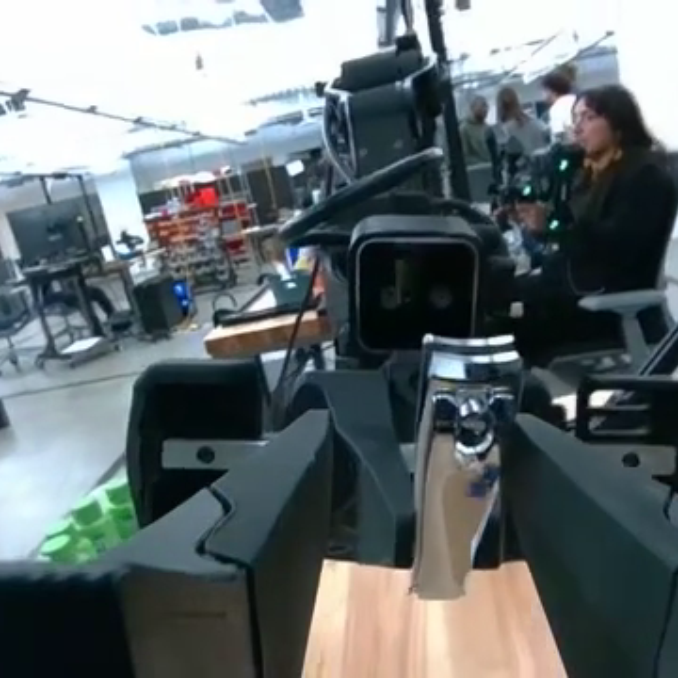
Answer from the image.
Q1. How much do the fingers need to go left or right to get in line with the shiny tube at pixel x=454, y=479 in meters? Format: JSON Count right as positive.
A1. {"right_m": 0.006}

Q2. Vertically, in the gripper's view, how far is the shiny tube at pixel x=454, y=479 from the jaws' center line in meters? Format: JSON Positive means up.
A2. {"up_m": -0.007}

